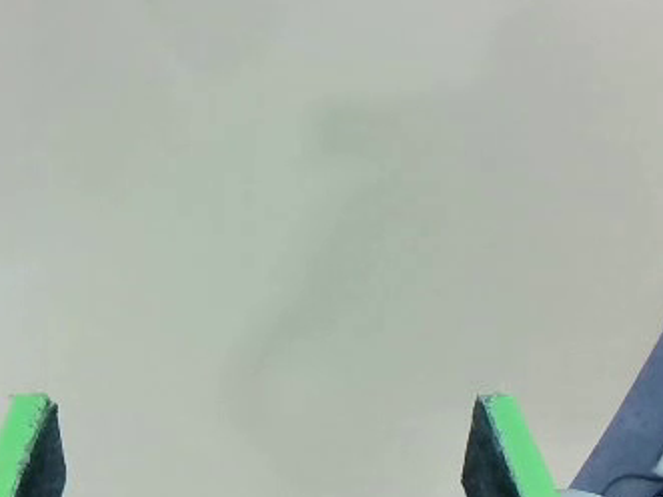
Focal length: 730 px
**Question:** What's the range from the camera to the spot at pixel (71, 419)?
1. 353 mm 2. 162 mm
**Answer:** 1.

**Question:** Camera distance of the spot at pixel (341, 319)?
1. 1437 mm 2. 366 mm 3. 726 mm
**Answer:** 2.

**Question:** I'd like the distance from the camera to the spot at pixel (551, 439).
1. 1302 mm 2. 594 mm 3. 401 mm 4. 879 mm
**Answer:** 3.

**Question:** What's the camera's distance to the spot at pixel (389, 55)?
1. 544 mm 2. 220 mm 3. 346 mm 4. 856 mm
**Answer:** 3.

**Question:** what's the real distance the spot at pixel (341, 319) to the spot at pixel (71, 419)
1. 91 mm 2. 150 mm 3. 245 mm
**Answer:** 2.

